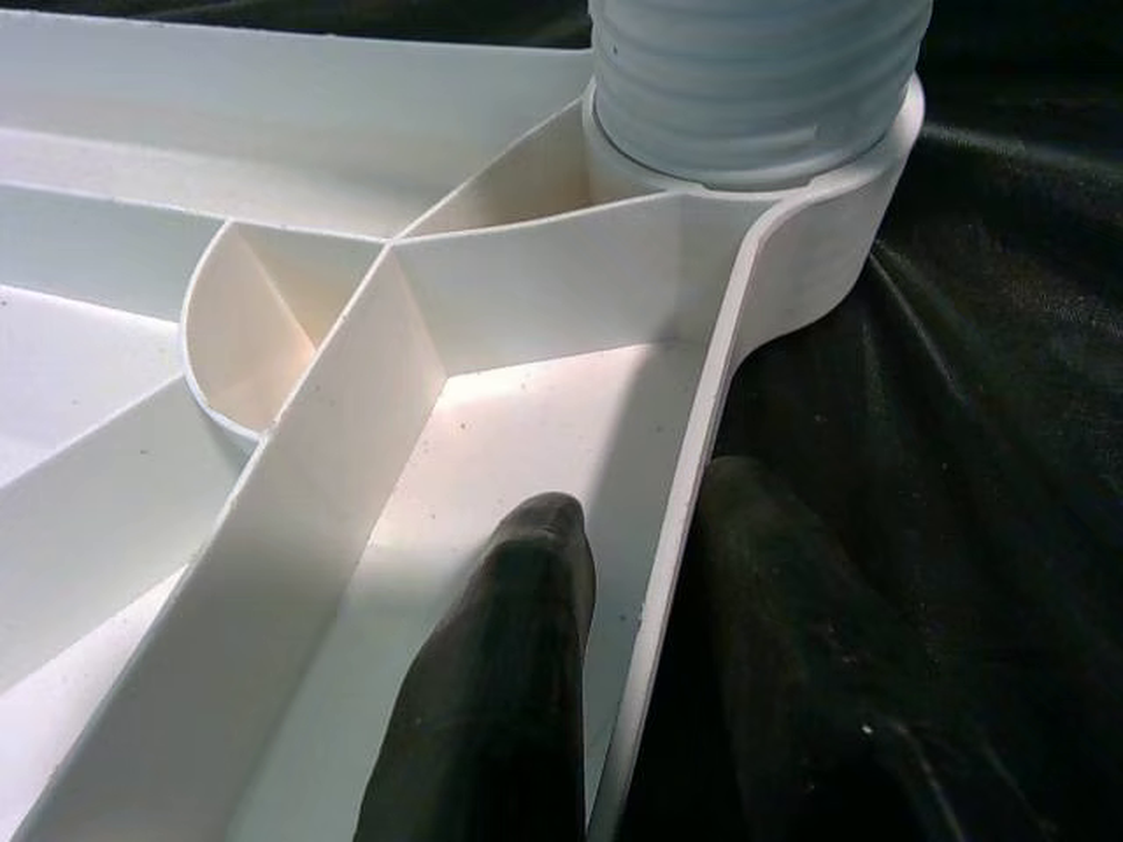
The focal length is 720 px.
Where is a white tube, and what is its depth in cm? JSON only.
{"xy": [730, 95], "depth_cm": 10.5}
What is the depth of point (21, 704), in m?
0.120
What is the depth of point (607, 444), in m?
0.133
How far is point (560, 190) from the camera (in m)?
0.148
